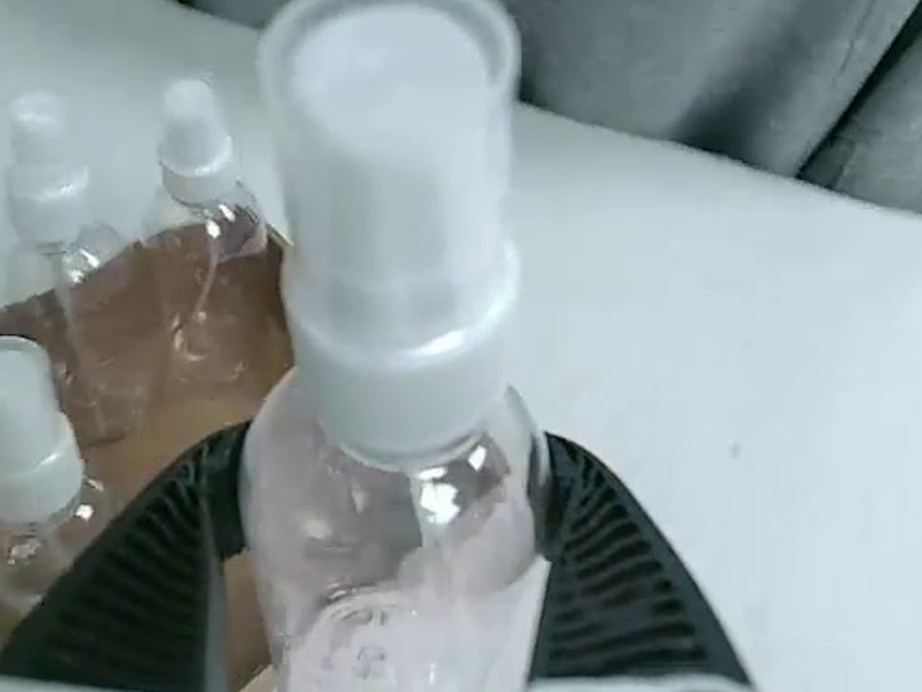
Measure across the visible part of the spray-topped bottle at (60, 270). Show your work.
Real span ≈ 3.9 cm
Edge pixels: (10, 296), (123, 240)
Span in the image = √((123 - 10)² + (296 - 240)²) = 126 px
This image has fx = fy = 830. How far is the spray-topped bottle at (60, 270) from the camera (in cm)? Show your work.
Depth = focal length · real span / span in the image = 830 · 3.9 / 126 = 25.7 cm
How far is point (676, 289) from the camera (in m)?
0.430
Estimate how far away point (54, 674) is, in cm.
8.1
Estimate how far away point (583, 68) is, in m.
0.445
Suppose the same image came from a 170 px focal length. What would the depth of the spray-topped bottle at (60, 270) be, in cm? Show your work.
Depth = focal length · real span / span in the image = 170 · 3.9 / 126 = 5.3 cm
